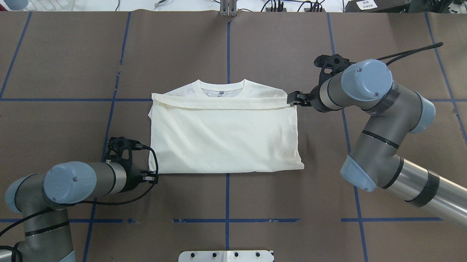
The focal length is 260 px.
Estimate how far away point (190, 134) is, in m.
0.841
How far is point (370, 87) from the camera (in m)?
0.457
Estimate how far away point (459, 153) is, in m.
0.838
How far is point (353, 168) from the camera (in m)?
0.520
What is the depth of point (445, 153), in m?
0.837
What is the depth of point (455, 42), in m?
0.996
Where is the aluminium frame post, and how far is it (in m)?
(228, 8), 0.990 m
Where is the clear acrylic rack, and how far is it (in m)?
(37, 5), 1.160 m
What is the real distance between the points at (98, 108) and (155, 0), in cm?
63.0
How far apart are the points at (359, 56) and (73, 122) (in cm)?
105.7
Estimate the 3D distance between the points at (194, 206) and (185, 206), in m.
0.026
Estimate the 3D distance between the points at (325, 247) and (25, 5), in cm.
153.1
